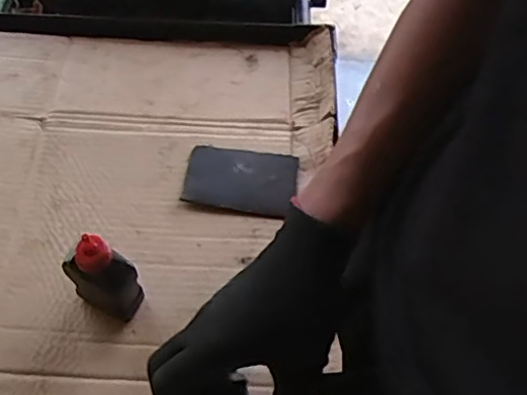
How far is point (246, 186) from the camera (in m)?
0.62
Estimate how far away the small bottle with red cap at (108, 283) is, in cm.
49.9
